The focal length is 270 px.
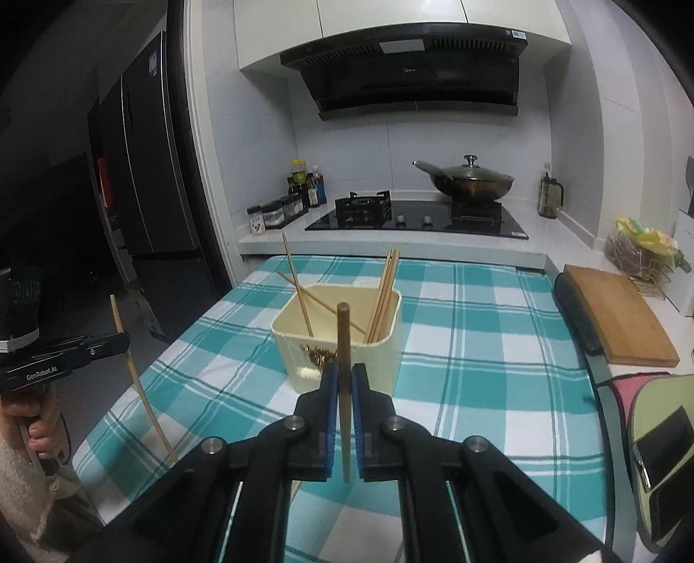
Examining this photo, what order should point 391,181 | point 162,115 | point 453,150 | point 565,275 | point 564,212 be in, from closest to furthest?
point 565,275 → point 162,115 → point 564,212 → point 453,150 → point 391,181

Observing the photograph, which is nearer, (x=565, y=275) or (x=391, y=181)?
(x=565, y=275)

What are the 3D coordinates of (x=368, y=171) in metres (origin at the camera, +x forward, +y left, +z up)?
(1.171, -0.122, 0.617)

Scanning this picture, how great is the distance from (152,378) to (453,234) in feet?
2.819

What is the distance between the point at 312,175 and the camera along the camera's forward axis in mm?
1159

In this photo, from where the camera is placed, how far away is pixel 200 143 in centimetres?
67.5

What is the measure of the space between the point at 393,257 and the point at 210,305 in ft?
3.263

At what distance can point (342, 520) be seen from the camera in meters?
0.219

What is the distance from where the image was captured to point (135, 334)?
6.463 feet

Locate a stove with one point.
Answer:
(417, 216)

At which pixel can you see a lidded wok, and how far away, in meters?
(464, 177), 0.697 meters

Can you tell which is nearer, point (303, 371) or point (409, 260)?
point (303, 371)

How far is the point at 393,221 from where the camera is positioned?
2.857ft

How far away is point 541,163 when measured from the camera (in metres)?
0.822

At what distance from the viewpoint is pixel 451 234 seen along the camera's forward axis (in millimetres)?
721

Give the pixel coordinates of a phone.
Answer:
[659, 442]

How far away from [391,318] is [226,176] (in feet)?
2.680

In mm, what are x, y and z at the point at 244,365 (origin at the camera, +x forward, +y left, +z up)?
(455, 179, -121)

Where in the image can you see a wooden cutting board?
(616, 316)

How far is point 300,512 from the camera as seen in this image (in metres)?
0.231

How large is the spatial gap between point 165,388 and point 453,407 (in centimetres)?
50.8
